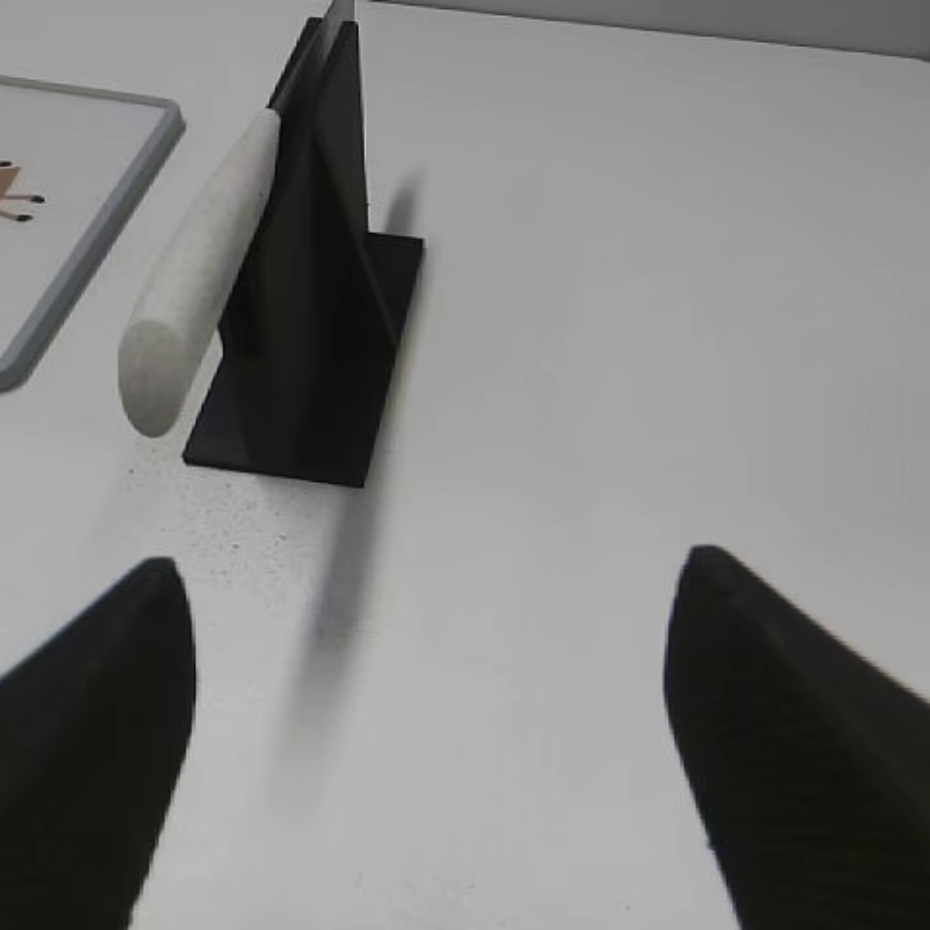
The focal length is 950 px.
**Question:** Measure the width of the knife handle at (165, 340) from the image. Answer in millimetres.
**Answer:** 21 mm.

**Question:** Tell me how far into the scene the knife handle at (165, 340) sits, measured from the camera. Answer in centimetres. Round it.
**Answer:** 25 cm.

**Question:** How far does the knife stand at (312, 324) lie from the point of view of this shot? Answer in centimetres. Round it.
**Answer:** 39 cm.

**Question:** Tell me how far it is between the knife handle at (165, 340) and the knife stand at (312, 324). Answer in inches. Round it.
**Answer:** 6 in.

